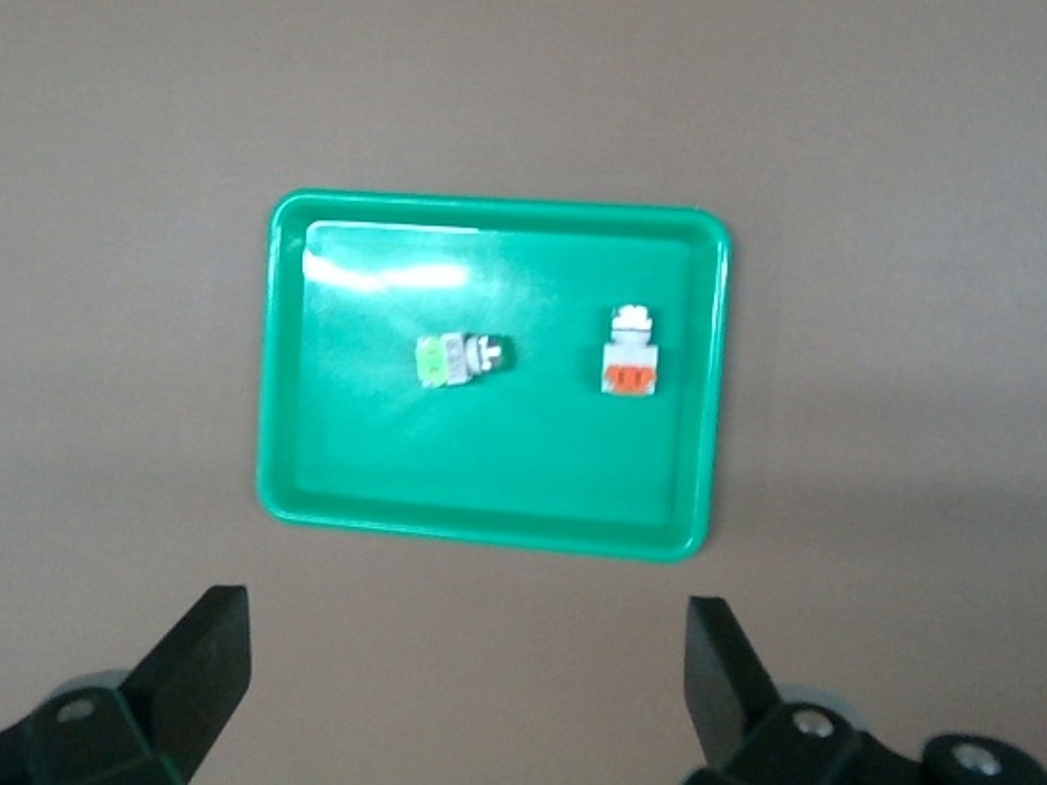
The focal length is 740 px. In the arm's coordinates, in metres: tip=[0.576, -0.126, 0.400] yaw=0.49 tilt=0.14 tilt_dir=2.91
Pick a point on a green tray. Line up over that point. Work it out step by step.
Green tray: pixel (523, 454)
Going straight down, the gripper lands at: (557, 439)
Offset right in the picture ≈ -0.026 m
Offset up in the picture ≈ -0.011 m
Picture right, in the arm's axes = (cos(yaw), sin(yaw)) = (cos(0.49), sin(0.49)) = (0.882, 0.471)
Picture up, in the arm's axes = (-sin(yaw), cos(yaw)) = (-0.471, 0.882)
Move = offset right * picture right + offset up * picture up = -0.026 * (0.882, 0.471) + (-0.011) * (-0.471, 0.882) = (-0.018, -0.022) m
Target = tip + move = (0.576, -0.126) + (-0.018, -0.022) = (0.558, -0.148) m
Distance to move = sqrt((-0.018)^2 + (-0.022)^2) = 0.028 m
Lined up to begin with (within 0.02 m)? 0.028 >= 0.02, so no
